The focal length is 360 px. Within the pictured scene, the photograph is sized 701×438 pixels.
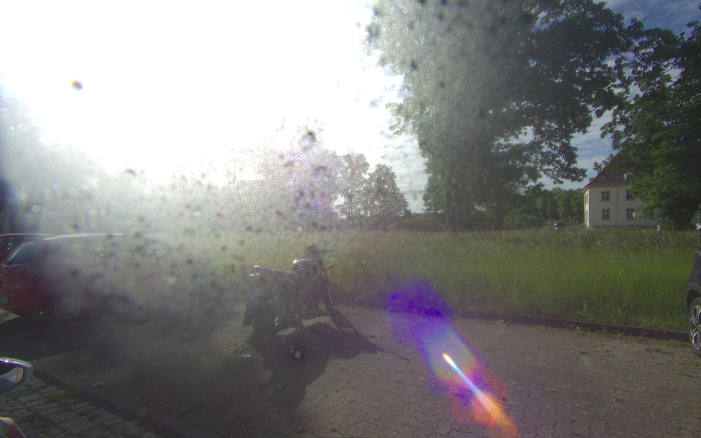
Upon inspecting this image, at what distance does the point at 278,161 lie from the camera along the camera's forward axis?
57078mm

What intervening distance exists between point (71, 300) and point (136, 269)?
3.78ft

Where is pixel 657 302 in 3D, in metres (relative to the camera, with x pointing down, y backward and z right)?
(1.08, -5.26, 4.50)

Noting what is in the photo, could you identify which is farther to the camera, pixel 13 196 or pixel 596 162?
pixel 13 196

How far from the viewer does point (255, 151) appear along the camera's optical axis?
57.1 m

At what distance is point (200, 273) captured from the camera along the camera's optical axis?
8.36 meters

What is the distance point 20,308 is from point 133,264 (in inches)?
68.9

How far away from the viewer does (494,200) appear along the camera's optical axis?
2922cm

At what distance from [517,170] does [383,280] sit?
788 inches

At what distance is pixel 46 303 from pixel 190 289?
8.51 feet

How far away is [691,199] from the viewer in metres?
34.4

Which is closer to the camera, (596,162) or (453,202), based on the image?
(453,202)

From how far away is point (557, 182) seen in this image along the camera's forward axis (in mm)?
26227

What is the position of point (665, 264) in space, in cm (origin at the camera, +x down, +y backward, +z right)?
(68, -649, 569)

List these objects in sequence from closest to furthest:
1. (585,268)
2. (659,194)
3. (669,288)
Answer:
(669,288) < (585,268) < (659,194)

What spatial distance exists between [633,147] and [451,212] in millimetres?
32856

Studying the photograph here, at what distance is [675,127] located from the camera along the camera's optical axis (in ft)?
120

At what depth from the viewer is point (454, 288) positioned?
6.58 metres

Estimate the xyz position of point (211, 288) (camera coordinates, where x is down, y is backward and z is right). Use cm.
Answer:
(152, -899, -349)

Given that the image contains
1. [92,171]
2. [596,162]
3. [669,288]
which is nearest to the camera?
[669,288]

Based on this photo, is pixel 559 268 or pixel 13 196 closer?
pixel 559 268

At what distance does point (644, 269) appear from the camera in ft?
19.9

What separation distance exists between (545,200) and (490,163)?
29.2ft
